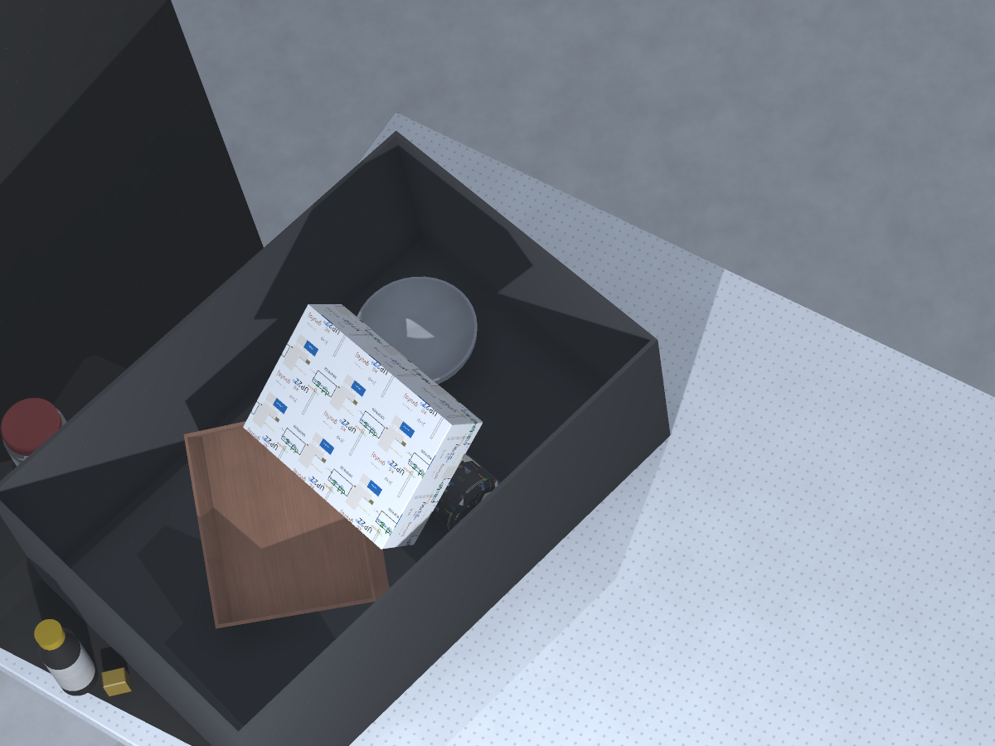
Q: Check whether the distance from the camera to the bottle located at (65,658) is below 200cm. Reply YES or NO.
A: NO
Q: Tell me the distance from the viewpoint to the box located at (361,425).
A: 272cm
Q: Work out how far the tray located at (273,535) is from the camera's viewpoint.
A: 289cm
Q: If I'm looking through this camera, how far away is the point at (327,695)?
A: 271cm
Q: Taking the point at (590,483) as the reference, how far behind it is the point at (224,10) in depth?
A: 137cm
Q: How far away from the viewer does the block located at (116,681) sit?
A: 287cm
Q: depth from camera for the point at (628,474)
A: 295cm
